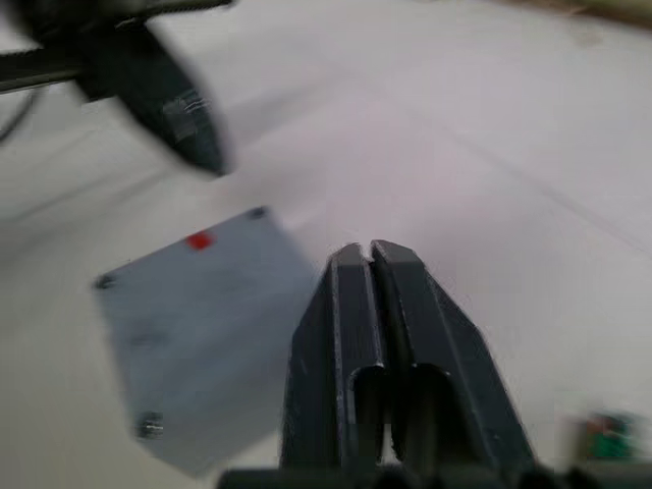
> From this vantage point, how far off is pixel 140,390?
11 cm.
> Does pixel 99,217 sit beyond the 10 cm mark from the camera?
Yes.
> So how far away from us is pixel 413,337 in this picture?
6 cm.
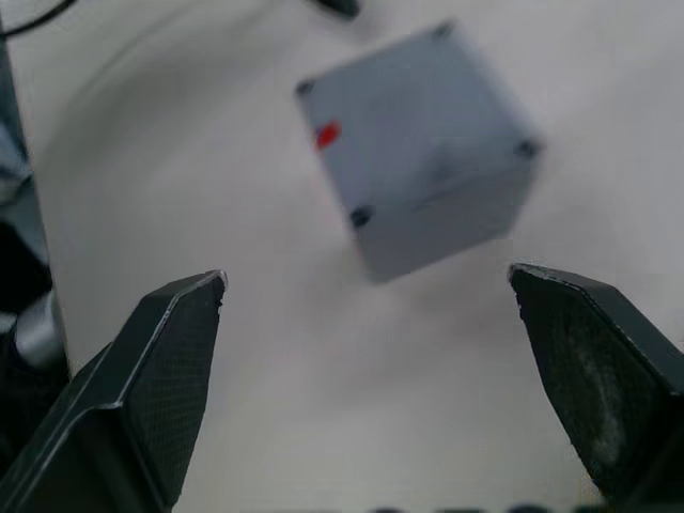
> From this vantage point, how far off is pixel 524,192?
15 cm.
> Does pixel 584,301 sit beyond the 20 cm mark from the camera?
No.
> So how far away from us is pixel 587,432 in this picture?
7 cm.
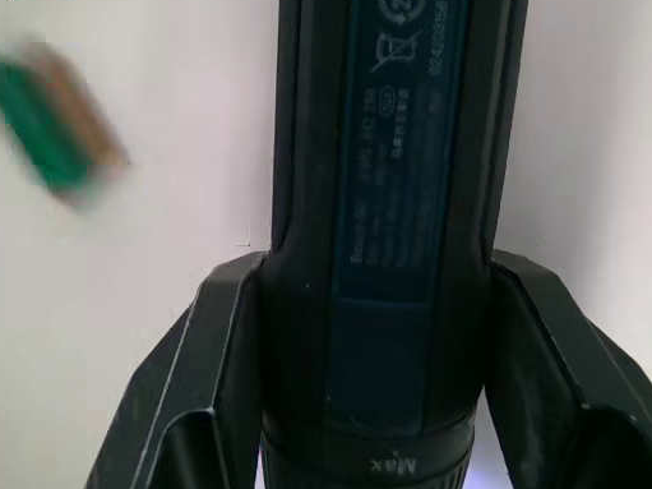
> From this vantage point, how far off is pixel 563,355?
6 cm.
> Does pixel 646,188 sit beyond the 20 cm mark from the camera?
No.
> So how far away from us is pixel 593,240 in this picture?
10 cm.
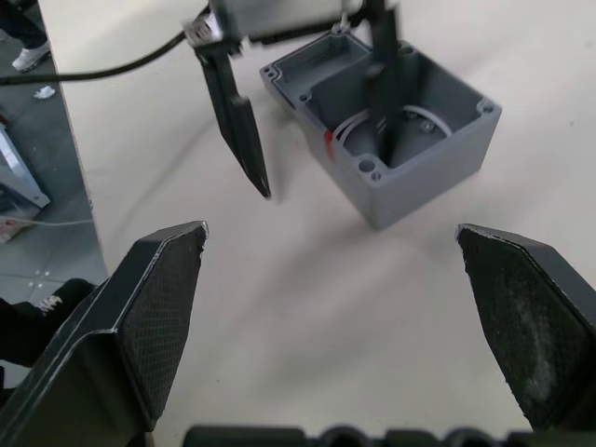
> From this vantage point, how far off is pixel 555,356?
6 cm.
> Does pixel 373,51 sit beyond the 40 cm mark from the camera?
No.
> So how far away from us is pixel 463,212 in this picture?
18 cm.
